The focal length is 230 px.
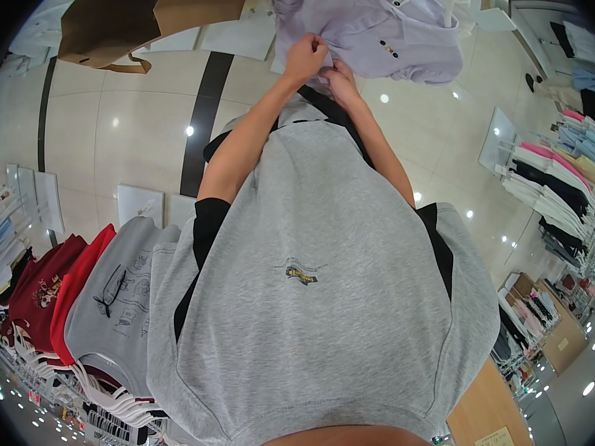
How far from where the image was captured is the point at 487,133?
1410mm

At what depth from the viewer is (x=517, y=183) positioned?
1.184 meters

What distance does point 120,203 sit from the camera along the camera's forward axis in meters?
1.292

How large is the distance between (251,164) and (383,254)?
0.841ft

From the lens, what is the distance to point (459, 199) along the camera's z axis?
5.523 feet

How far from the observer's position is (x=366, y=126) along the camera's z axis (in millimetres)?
405

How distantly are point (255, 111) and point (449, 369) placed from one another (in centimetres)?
43.6

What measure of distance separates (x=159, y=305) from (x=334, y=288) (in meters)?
0.185

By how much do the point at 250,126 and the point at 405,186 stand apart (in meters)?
0.301

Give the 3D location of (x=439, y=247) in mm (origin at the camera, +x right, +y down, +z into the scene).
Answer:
(161, 27, 221)

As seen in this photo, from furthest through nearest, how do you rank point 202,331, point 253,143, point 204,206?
point 253,143
point 204,206
point 202,331

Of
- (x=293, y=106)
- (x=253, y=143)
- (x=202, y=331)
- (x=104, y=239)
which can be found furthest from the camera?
(x=104, y=239)

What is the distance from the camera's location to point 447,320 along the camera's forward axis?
16.0cm

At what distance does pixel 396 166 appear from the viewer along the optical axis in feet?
1.331

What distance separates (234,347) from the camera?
0.544ft

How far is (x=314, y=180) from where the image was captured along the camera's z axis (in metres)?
0.323

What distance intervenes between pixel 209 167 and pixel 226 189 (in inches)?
1.85

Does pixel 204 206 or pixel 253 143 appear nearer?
pixel 204 206

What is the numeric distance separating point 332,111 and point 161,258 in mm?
420

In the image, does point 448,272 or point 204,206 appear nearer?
point 448,272

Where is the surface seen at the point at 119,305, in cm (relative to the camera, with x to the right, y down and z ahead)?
(-52.6, 23.3, 48.6)

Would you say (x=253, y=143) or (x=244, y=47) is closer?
(x=253, y=143)

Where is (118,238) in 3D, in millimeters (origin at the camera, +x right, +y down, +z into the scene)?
(-656, 50, 647)
